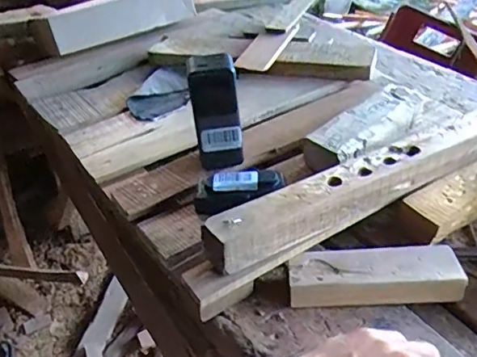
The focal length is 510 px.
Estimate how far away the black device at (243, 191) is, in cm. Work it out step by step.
Endpoints: (194, 207), (281, 173)
Actual size: about 10.7 cm
Size in the image = sqrt((281 - 194)^2 + (207 - 173)^2) = 93 px
Distance = focal length * actual size / size in the image = 510 * 10.7 / 93 = 58.7 cm
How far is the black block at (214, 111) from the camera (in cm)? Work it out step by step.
Endpoints: (209, 55), (221, 168)
Actual size: about 13.7 cm
Size in the image = sqrt((221 - 209)^2 + (168 - 55)^2) = 114 px
Distance = focal length * actual size / size in the image = 510 * 13.7 / 114 = 61.3 cm
